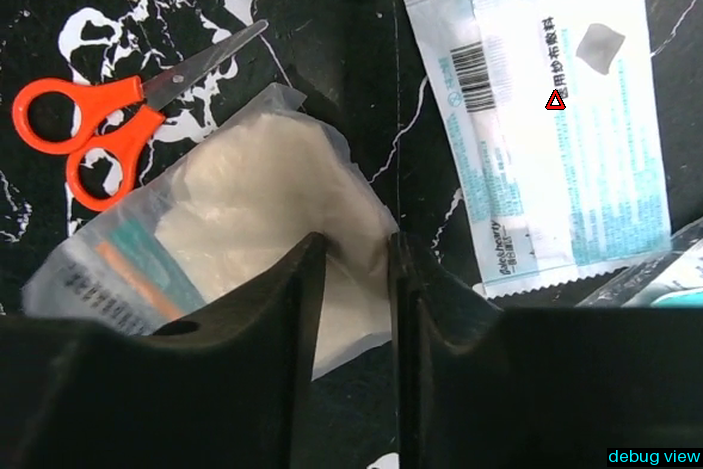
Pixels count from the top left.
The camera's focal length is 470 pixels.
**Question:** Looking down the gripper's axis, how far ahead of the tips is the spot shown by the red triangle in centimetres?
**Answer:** The spot shown by the red triangle: 1.8 centimeters.

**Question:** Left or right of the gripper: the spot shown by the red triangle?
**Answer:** From what I can see, right.

